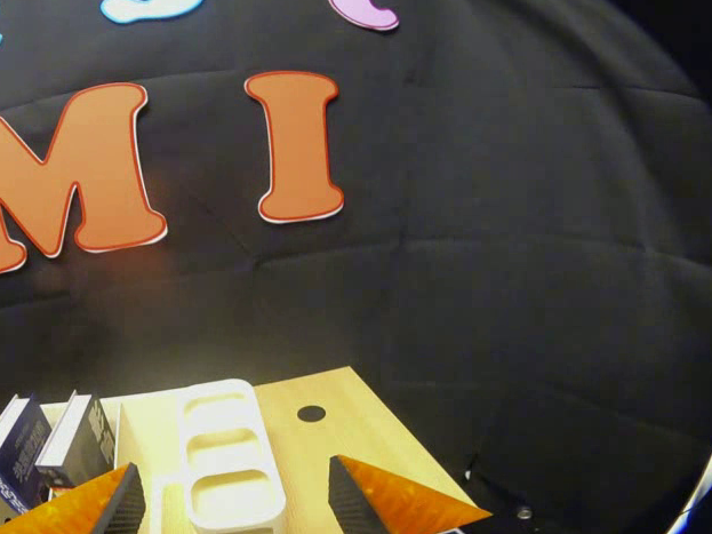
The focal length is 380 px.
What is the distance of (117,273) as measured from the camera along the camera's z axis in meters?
0.515

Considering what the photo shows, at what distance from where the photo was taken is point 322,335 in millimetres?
758

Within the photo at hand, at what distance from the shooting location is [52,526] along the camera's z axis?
0.052m

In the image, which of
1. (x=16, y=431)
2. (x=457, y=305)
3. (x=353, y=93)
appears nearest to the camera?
(x=16, y=431)

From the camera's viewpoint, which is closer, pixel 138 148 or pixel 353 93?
pixel 138 148

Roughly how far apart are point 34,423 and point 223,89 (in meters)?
0.651

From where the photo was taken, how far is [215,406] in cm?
41.6

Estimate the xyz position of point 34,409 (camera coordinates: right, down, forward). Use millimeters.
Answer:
(-379, 199, 285)

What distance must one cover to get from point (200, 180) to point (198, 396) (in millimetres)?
390

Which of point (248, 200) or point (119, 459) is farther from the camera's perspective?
point (248, 200)

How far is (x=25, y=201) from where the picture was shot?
15.52 inches

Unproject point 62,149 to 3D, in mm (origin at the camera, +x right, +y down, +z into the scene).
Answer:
(-430, -235, 412)

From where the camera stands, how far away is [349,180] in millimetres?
691

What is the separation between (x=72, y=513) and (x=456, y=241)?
2.765ft

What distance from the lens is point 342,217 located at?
0.703 meters

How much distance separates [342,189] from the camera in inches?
27.10

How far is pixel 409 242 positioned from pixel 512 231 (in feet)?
0.833

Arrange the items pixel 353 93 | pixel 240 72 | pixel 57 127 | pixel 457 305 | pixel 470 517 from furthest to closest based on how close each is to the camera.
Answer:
pixel 457 305 > pixel 353 93 > pixel 240 72 > pixel 57 127 > pixel 470 517

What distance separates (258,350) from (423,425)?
592mm

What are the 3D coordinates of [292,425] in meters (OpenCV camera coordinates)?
(-0.098, 0.319, 0.591)

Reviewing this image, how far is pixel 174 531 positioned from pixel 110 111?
28.53 inches

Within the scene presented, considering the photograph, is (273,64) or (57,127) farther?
(273,64)

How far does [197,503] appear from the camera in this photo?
0.882ft
